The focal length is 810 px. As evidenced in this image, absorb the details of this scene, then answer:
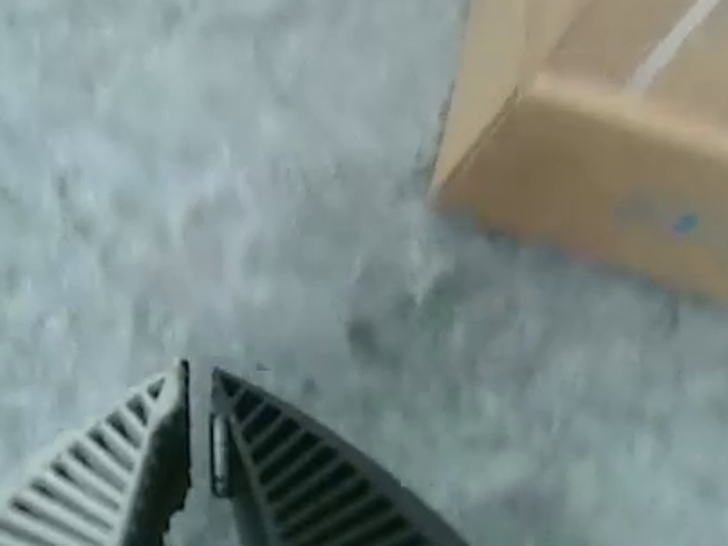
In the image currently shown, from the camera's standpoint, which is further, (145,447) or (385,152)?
(385,152)

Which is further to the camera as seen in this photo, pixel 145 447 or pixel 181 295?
pixel 181 295

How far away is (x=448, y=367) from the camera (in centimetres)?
18.7

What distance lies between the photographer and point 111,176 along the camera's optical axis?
0.186 meters

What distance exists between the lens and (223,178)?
0.633 ft

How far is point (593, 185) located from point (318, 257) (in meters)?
0.062

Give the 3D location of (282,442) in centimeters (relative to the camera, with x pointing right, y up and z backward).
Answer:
(-1.2, -2.4, -11.6)

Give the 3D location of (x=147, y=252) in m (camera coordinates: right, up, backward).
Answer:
(-0.049, 0.005, -0.181)

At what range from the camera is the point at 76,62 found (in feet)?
0.645

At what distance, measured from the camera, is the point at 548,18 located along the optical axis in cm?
23.4

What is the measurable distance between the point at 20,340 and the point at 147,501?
0.270ft

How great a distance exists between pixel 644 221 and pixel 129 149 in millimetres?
118

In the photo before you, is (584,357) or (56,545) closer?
(56,545)

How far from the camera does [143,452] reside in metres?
0.106

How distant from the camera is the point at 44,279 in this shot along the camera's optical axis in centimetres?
17.3

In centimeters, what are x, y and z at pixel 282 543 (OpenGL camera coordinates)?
(-0.9, -3.0, -9.2)

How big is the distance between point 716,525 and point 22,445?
14.9 centimetres

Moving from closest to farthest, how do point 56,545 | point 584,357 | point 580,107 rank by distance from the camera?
point 56,545 → point 580,107 → point 584,357

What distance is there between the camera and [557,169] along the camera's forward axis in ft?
0.567

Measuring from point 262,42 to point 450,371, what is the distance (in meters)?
0.097

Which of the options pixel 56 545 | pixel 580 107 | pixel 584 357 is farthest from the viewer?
pixel 584 357

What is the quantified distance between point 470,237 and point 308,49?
0.215ft

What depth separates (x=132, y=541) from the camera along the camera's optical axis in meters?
0.091
